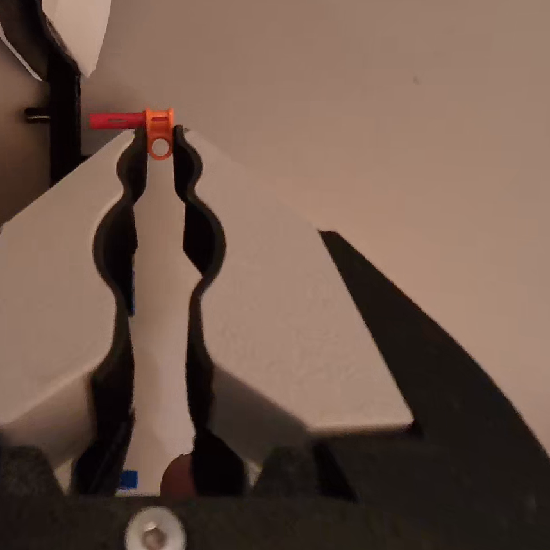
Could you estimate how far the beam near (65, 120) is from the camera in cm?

around 14.1 centimetres

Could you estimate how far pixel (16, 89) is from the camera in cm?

around 13.8 centimetres

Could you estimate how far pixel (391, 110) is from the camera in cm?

around 20.3 centimetres

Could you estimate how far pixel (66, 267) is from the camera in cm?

around 8.2 centimetres

